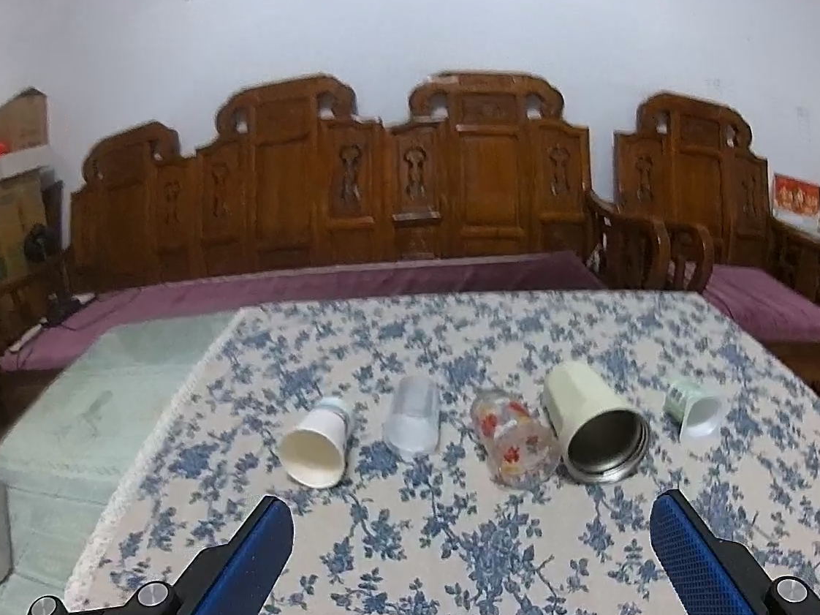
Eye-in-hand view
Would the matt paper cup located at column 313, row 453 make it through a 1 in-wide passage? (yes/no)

no

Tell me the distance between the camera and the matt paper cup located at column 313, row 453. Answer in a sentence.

The camera is 16.5 in from the matt paper cup located at column 313, row 453.

